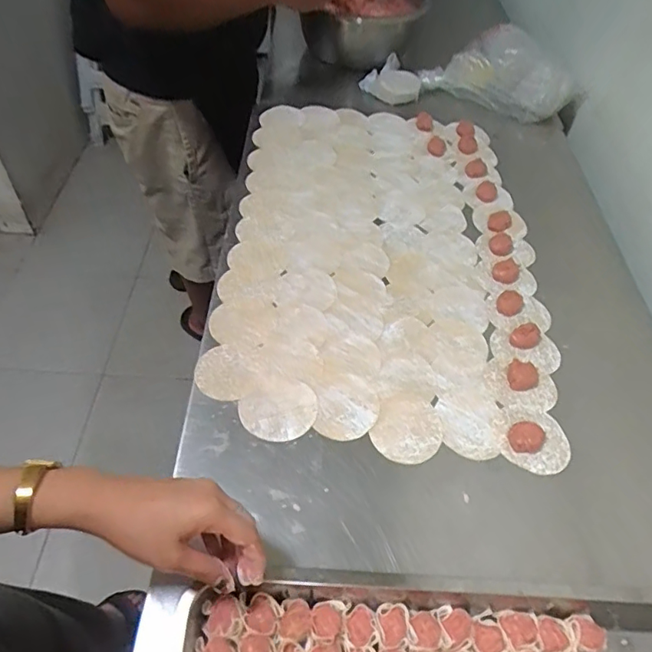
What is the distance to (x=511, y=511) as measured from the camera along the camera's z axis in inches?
20.93

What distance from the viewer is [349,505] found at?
0.54 metres

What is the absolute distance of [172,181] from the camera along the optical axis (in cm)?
112.1

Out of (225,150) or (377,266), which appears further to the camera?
(225,150)

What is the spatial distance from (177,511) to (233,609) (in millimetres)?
126

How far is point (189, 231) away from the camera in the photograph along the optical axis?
125.5 cm

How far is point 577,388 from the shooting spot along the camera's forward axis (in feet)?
2.13

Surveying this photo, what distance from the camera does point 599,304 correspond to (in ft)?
2.47

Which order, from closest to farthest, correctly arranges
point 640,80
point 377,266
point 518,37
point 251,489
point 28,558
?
point 251,489 < point 377,266 < point 640,80 < point 518,37 < point 28,558

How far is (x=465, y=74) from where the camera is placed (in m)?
1.02

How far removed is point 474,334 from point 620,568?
11.71 inches

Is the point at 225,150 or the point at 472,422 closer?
the point at 472,422

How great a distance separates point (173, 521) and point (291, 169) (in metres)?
0.60

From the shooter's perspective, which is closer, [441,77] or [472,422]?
[472,422]

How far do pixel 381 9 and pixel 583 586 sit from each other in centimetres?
111.9

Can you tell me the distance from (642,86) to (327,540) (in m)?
0.94

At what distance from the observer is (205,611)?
448 millimetres

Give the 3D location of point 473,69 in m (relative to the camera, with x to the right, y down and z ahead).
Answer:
(0.287, -0.499, 1.027)

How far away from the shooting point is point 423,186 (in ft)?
2.84

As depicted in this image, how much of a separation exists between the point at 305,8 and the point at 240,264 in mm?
542

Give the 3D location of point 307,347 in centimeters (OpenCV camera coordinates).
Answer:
(-2.3, 2.7, 65.3)

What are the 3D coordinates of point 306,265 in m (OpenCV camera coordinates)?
(-0.027, -0.085, 0.738)

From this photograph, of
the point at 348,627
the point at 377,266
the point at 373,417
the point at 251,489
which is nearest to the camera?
the point at 348,627
